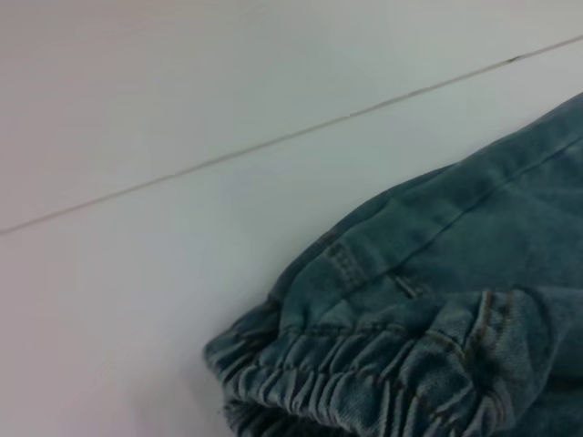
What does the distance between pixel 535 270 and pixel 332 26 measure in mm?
315

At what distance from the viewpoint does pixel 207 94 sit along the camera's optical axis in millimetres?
435

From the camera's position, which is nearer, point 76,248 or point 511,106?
point 76,248

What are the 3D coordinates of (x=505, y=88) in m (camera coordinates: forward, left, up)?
(0.455, -0.179, 0.108)

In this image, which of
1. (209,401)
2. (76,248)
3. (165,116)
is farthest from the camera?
(165,116)

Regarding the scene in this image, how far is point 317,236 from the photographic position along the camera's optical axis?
0.33 metres

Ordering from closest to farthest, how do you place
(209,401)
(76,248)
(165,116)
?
1. (209,401)
2. (76,248)
3. (165,116)

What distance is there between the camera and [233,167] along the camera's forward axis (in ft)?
1.22

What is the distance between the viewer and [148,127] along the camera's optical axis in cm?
40.1

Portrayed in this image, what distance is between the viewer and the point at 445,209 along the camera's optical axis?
0.34 metres

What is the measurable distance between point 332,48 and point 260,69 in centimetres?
7.4

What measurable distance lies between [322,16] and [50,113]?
0.27 metres

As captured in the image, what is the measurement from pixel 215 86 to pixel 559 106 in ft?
0.88

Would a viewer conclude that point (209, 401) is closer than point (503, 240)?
Yes

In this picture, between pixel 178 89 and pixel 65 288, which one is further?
pixel 178 89

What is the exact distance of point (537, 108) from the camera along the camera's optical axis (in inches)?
17.12

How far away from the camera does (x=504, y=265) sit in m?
0.31

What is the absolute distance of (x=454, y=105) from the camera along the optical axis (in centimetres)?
43.4

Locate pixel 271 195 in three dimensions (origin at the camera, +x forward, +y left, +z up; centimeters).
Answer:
(35.2, 0.9, 1.6)

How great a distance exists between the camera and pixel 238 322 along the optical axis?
0.914ft

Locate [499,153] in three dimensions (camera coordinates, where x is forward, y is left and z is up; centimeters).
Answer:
(37.7, -14.5, 4.6)

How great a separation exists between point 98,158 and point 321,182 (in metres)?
0.15

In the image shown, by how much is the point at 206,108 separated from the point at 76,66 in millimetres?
123
